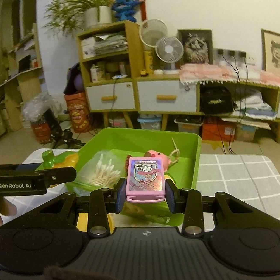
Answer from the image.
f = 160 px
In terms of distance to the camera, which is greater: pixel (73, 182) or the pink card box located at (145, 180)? Pixel (73, 182)
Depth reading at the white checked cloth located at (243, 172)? 30.4 cm
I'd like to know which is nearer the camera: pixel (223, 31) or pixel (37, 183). Pixel (37, 183)
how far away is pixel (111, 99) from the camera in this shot 106.0 cm
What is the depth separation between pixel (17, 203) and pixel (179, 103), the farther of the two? 65.2 cm
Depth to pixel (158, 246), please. 4.6 cm
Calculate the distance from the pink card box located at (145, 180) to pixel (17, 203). 36.4 cm
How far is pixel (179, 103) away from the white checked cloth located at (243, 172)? 70.3 cm
